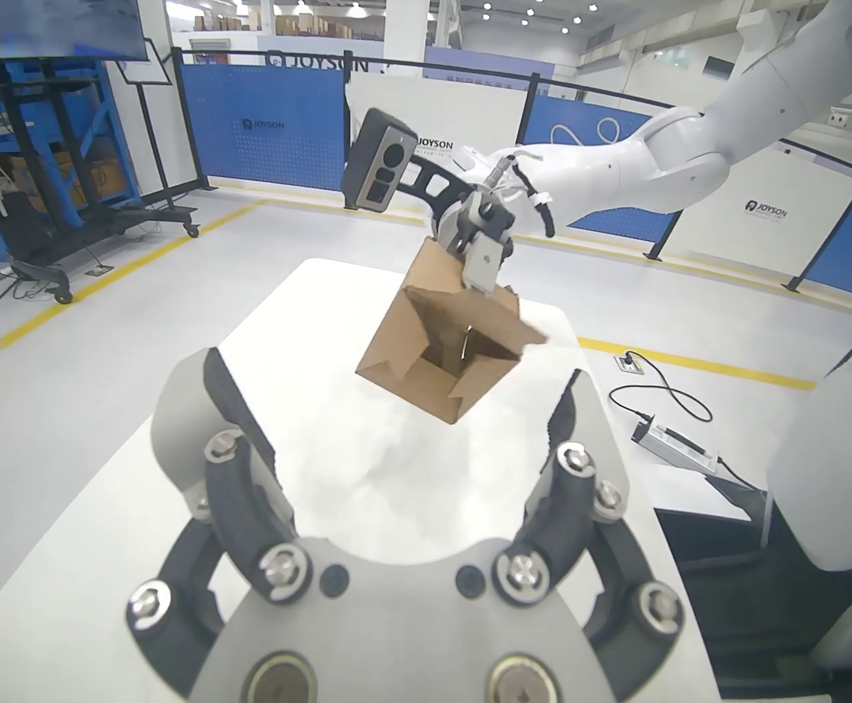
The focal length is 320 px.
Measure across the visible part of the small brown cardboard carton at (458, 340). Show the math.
Real size ≈ 7.8 cm
Edge pixels: (391, 304), (510, 369)
Apparent size = √((510 - 391)² + (369 - 304)²) = 136 px
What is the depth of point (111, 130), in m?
2.112
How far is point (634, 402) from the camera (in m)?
1.398
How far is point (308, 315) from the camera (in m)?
0.560
